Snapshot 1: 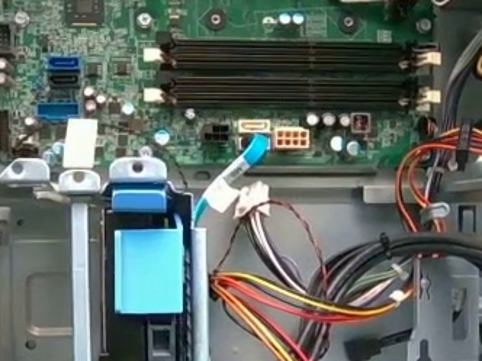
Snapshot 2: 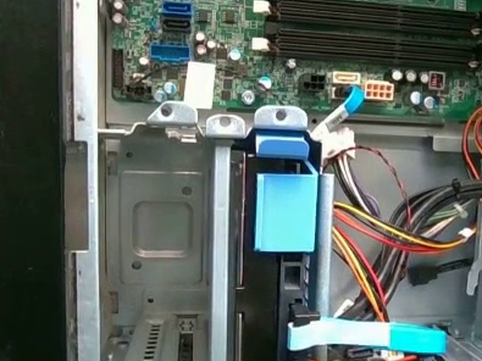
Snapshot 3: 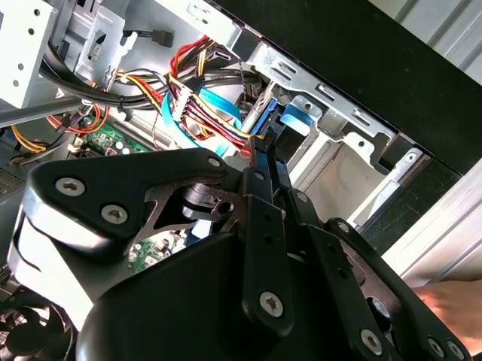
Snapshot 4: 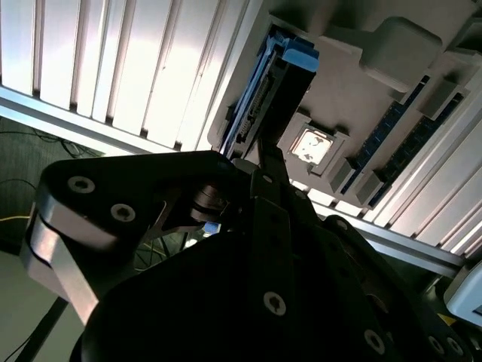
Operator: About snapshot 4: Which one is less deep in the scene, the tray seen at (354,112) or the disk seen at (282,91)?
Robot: The disk
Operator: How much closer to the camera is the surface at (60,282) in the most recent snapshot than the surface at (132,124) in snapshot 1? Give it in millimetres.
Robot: 231 mm
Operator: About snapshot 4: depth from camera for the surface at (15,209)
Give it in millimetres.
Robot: Roughly 1467 mm
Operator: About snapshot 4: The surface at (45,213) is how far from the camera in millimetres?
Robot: Roughly 74 mm
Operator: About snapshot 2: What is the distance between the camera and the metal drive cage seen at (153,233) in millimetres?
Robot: Roughly 314 mm
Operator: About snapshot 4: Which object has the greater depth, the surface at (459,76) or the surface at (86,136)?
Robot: The surface at (86,136)
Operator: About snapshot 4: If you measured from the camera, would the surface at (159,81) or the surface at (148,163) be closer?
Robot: The surface at (148,163)
